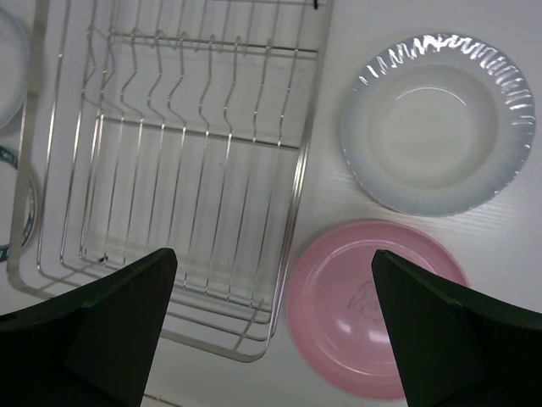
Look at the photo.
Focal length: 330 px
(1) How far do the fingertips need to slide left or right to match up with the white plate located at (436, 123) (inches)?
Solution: right: 7.2 in
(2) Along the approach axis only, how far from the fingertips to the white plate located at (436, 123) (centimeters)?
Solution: approx. 22.9 cm
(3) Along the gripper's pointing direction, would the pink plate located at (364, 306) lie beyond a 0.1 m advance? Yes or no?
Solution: no
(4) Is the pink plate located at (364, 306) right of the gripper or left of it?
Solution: right
